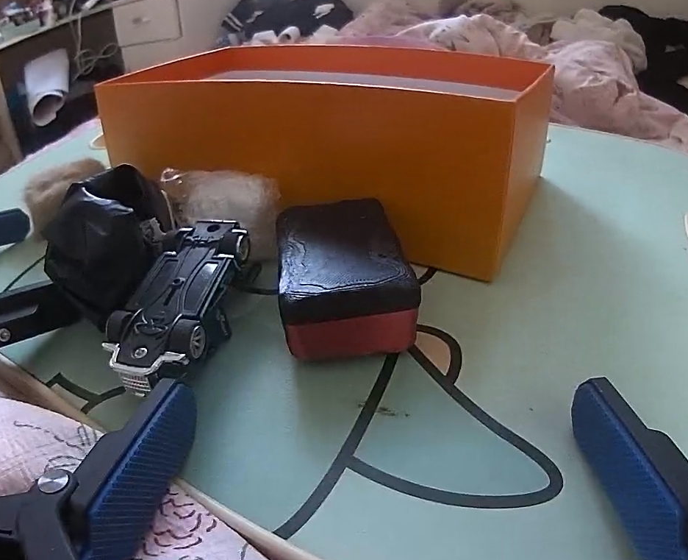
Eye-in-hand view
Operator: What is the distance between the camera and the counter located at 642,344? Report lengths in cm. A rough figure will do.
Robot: Approx. 14cm
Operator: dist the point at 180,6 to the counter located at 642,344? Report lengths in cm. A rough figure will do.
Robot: Approx. 166cm
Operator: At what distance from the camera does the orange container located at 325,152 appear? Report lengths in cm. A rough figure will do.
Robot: Approx. 17cm
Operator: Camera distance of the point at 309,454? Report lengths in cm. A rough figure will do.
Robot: Approx. 12cm
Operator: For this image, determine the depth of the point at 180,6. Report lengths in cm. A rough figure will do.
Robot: Approx. 130cm
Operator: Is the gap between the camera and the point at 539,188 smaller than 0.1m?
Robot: No
